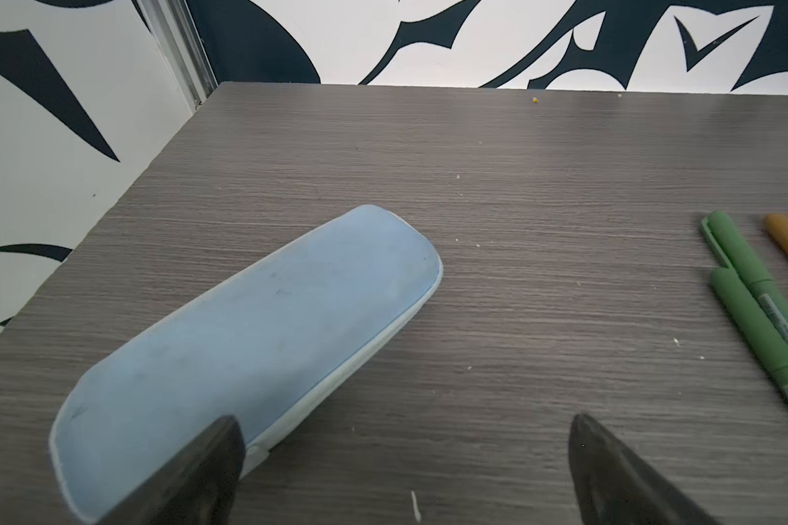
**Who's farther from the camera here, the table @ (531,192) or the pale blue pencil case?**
the table

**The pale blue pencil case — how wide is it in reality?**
72 millimeters

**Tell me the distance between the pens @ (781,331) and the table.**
161 millimeters

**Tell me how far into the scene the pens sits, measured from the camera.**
185 millimeters

